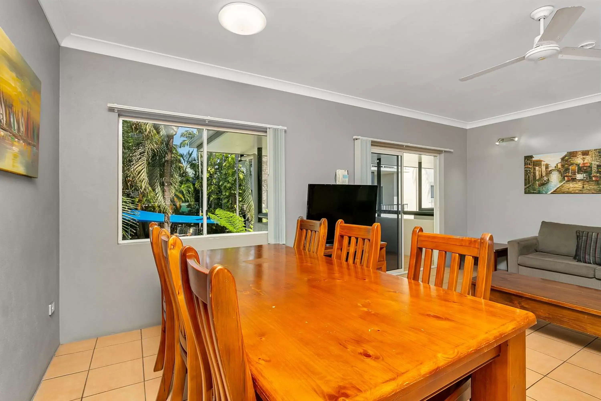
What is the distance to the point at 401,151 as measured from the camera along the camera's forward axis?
479 centimetres

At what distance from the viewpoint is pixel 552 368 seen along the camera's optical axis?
2178mm

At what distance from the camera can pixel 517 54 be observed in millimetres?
2885

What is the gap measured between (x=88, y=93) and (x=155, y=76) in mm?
583

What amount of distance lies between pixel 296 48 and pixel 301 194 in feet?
5.30

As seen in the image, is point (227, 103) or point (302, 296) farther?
point (227, 103)

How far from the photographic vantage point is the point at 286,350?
2.69 feet

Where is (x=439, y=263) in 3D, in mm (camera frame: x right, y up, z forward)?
(695, -316, 1519)

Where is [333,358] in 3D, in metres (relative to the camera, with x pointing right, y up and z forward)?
(0.08, -0.40, 0.77)

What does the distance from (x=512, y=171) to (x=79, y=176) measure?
5738 millimetres

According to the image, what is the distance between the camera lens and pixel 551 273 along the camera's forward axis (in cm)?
363

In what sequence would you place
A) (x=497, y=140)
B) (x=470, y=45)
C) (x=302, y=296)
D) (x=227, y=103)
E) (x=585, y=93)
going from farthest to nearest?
1. (x=497, y=140)
2. (x=585, y=93)
3. (x=227, y=103)
4. (x=470, y=45)
5. (x=302, y=296)

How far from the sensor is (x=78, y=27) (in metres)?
2.43

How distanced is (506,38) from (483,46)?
0.18 metres

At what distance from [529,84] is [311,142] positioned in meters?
2.68

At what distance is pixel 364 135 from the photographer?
168 inches

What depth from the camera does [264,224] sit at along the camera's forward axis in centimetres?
369

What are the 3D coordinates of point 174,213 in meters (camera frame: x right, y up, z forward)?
(-1.30, -0.13, 3.14)

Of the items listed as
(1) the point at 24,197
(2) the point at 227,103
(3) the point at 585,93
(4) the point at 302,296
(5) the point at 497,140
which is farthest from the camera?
(5) the point at 497,140

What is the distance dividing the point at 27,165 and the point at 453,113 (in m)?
5.17

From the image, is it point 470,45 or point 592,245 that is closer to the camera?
point 470,45

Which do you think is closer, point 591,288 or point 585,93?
point 591,288

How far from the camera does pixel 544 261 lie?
371 centimetres
